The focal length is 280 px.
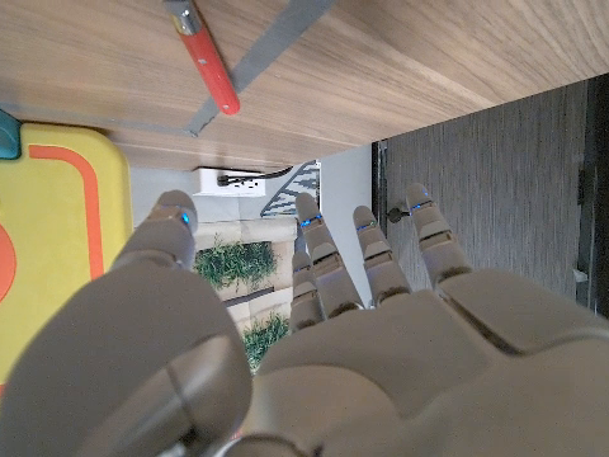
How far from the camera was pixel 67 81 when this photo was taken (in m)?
0.220

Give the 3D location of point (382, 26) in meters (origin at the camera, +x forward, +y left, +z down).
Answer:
(0.161, -0.044, -0.104)

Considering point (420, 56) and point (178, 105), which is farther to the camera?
point (178, 105)

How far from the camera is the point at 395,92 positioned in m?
0.243

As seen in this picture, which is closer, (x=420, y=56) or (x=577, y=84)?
(x=420, y=56)

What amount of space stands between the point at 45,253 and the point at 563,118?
1.666m

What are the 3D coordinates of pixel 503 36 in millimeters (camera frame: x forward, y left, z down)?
(171, -119, -105)

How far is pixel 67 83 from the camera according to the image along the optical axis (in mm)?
222

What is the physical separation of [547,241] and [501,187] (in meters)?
0.297

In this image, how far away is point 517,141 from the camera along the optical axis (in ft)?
4.299

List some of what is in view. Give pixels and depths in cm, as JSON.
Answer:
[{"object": "fork", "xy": [211, 61], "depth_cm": 16.9}]

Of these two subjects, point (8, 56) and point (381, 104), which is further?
point (381, 104)

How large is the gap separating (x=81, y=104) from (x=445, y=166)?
65.92 inches

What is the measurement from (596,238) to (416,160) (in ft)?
2.923

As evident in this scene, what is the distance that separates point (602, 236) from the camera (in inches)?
42.89

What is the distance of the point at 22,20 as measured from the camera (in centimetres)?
15.4

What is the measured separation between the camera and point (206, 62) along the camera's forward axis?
16.9 cm

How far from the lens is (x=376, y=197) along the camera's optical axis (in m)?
1.930
